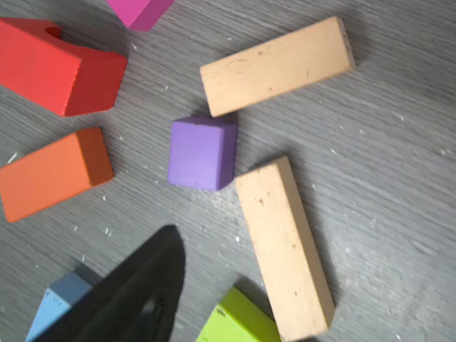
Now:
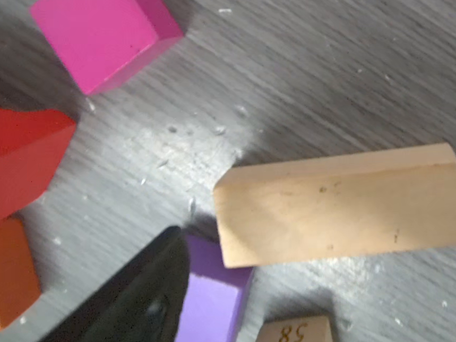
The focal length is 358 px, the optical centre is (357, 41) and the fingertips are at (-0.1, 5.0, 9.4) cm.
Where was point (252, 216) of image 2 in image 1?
[223, 79]
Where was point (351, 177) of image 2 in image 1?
[276, 43]
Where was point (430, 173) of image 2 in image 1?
[320, 27]
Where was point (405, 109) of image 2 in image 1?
[312, 4]
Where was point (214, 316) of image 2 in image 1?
[204, 144]
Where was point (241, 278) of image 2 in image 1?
[224, 126]
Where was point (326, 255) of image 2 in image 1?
[269, 96]
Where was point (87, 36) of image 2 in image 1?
out of view
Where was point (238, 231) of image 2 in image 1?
[216, 91]
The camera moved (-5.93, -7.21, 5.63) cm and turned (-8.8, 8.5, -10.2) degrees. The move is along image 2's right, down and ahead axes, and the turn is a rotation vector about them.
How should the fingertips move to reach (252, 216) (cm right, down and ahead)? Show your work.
In image 1: (223, 79)
Lens distortion: small
With the camera's turn undone = (223, 79) rotated by (8.8, -8.5, 10.2) degrees = (158, -6)
Parallax in y = -6 - 216 = -222 px
Pixels from centre = -6 - 41 = -47 px
Depth = (focal length × move down - pixels from centre × move ahead) / parallax = (358 × (-7.21) - (-47) × 5.63) / (-222) = (-2581.18 - (-264.61)) / (-222) = -2316.57 / (-222) = 10.4 cm
Right of the camera ≈ -3.1 cm
Down from the camera ≈ 4.8 cm
From the fingertips = (right, down, depth) - fingertips = (-3.1, 4.8, 10.4) - (-0.1, 5.0, 9.4) = (-3.0, -0.2, 1.0) cm
Between the fingers? maybe
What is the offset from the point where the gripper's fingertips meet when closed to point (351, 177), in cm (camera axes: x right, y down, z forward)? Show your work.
In image 1: (276, 43)
Lens distortion: small
With the camera's turn undone = (276, 43) rotated by (8.8, -8.5, 10.2) degrees = (222, -34)
Parallax in y = -34 - 177 = -211 px
Pixels from centre = -34 - 41 = -75 px
Depth = (focal length × move down - pixels from centre × move ahead) / parallax = (358 × (-7.21) - (-75) × 5.63) / (-211) = (-2581.18 - (-422.25)) / (-211) = -2158.93 / (-211) = 10.2 cm
Right of the camera ≈ -0.2 cm
Down from the camera ≈ 3.6 cm
From the fingertips = (right, down, depth) - fingertips = (-0.2, 3.6, 10.2) - (-0.1, 5.0, 9.4) = (-0.1, -1.4, 0.8) cm
Between the fingers? maybe
